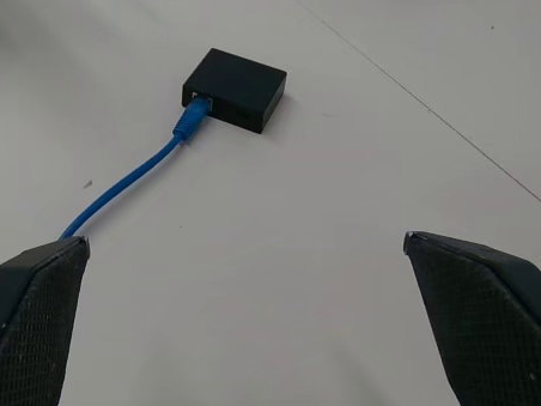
The estimated width of the small black box is 5.6 centimeters.
